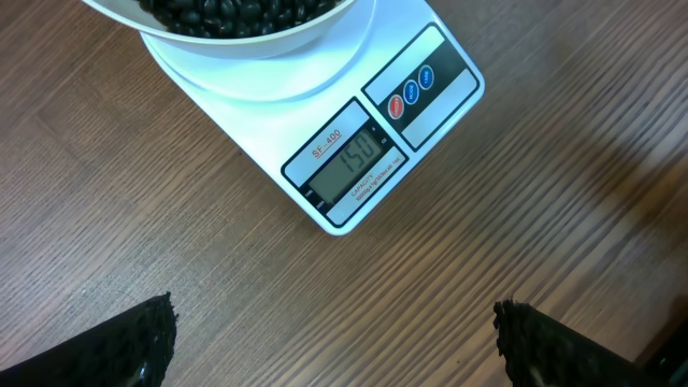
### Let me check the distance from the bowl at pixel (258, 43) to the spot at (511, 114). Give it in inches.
8.0 inches

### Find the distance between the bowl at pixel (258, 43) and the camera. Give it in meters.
0.137 meters

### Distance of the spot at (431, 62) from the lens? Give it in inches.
9.1 inches

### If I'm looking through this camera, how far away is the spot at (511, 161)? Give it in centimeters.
26.4 centimeters

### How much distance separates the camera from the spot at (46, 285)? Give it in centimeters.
22.2 centimeters

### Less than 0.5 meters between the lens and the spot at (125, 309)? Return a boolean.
true

